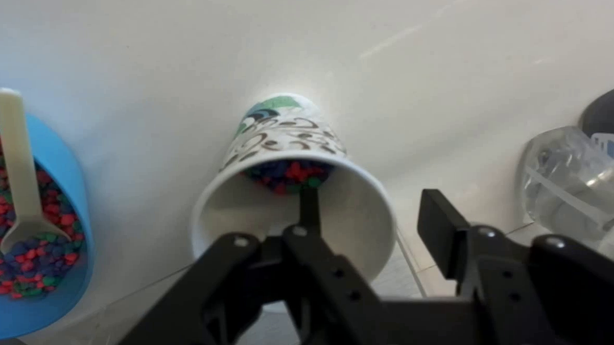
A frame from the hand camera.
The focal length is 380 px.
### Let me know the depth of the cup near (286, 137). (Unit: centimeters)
I'd estimate 16.3 centimeters.

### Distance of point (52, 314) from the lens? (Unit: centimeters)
Approximately 23.8 centimeters.

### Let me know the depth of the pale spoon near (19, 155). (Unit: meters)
Looks like 0.175 meters.

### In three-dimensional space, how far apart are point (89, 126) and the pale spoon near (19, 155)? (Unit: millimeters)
About 70 millimeters.

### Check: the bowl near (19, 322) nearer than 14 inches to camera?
yes

